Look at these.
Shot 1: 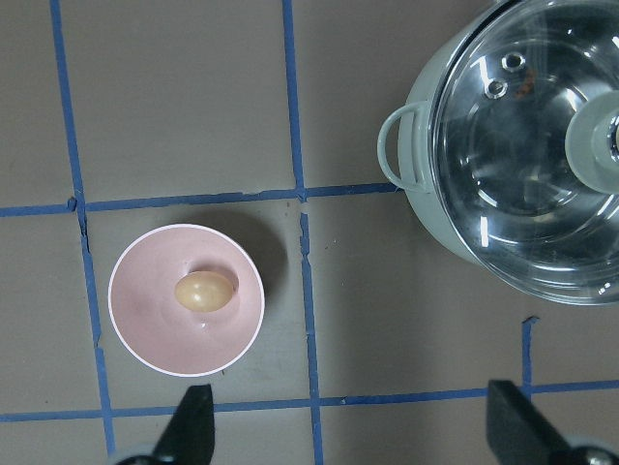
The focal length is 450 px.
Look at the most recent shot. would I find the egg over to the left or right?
left
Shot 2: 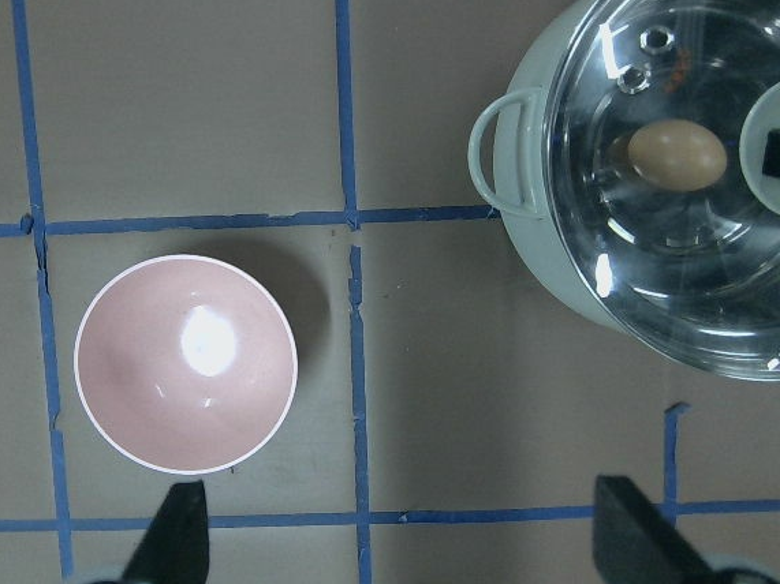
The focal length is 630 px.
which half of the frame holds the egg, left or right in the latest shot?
right
